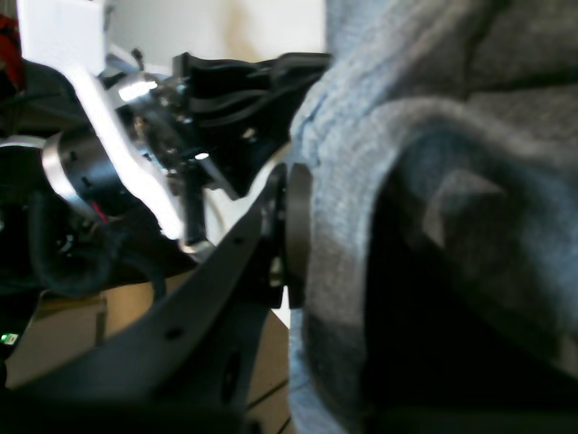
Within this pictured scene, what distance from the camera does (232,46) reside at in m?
0.288

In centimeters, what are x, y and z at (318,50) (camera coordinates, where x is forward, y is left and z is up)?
(22.0, -2.0, 11.1)

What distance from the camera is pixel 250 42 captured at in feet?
0.887

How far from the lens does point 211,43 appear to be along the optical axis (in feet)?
1.015

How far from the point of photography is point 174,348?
55 mm

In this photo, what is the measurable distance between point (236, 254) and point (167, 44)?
0.368 m

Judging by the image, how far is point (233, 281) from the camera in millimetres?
71

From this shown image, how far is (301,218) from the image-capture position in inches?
3.61

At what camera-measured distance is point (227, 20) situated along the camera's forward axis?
0.288 meters

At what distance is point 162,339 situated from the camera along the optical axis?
0.058m

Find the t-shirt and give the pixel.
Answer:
(498, 181)

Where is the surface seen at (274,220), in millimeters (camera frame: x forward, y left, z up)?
(94, 4, -1)
